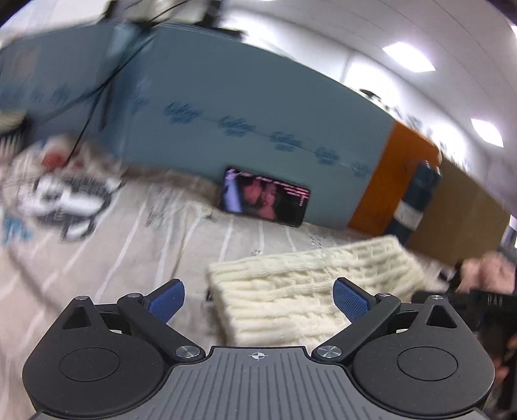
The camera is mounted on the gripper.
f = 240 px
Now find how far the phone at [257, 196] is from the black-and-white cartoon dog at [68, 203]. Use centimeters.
around 30.0 centimeters

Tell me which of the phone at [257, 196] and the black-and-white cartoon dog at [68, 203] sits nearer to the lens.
the black-and-white cartoon dog

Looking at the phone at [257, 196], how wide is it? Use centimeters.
around 7.3 centimeters

